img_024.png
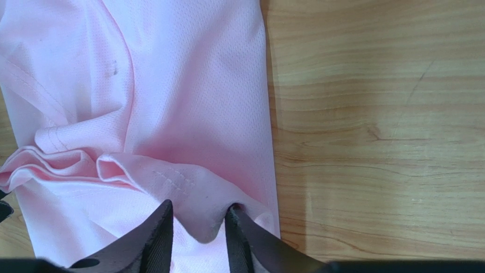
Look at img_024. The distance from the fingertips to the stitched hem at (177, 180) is 1.8 centimetres.
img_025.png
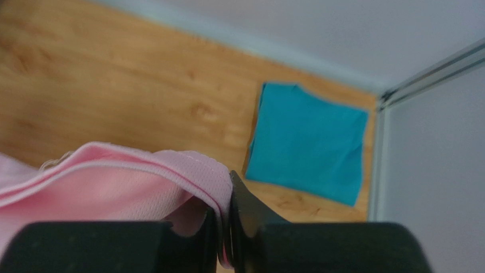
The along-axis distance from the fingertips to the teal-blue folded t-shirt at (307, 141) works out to 22.0 centimetres.
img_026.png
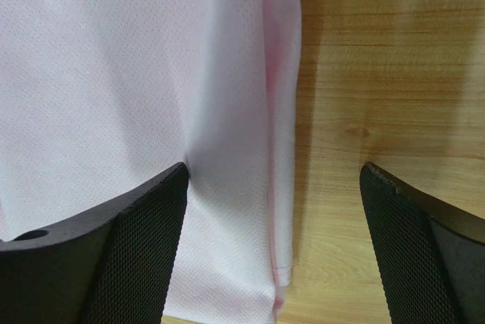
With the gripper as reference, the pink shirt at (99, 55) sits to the left.
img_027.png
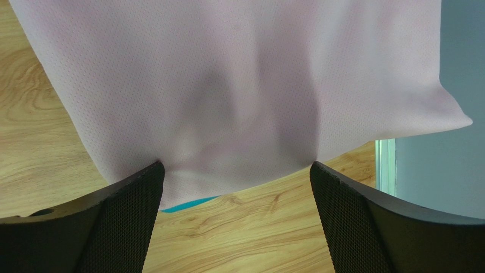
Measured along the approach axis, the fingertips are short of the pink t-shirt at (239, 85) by 3.9 centimetres.
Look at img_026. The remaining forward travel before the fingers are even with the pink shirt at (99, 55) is 3.3 centimetres.
